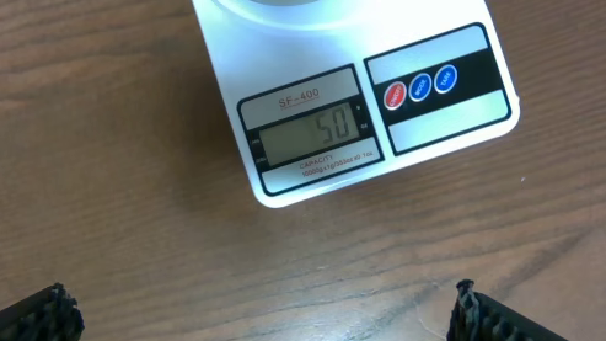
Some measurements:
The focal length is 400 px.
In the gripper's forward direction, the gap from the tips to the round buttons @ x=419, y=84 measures 0.145 metres.
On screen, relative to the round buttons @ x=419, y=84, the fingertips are lower.
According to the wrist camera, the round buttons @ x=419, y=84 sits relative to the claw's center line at 0.022 metres up.
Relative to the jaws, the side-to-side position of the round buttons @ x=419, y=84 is 0.083 metres to the right.
